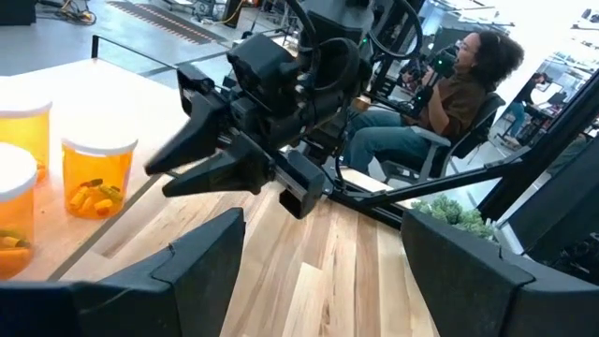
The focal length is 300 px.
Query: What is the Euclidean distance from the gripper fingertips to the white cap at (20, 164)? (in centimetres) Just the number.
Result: 16.4
